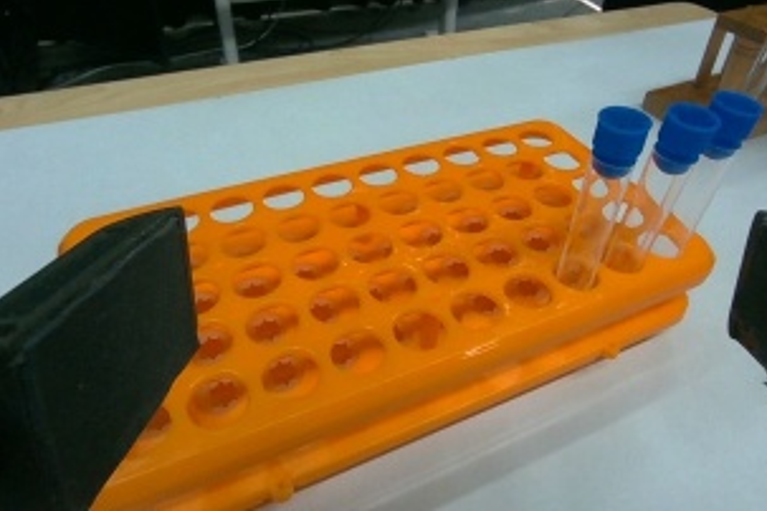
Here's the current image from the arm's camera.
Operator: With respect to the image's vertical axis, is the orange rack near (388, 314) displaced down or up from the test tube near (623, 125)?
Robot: down
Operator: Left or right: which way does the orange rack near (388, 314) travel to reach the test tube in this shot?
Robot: right
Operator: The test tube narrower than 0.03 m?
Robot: yes
